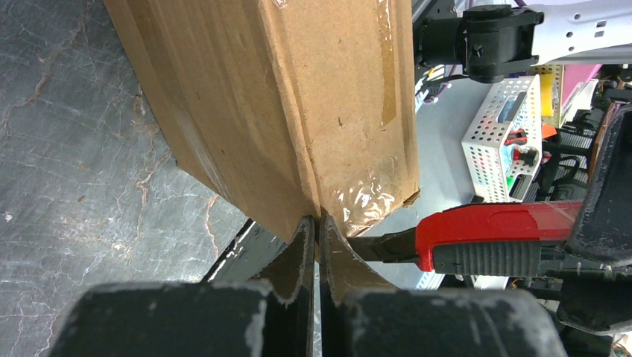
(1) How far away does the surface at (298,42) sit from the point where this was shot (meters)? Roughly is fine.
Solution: about 0.11 m
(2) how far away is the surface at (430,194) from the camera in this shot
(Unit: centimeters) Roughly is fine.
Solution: about 63 cm
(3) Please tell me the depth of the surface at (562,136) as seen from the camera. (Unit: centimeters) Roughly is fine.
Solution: about 363 cm
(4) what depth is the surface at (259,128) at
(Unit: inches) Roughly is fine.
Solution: about 5 in
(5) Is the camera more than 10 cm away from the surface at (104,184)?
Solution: yes
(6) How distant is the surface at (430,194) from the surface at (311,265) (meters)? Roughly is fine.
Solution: about 0.59 m
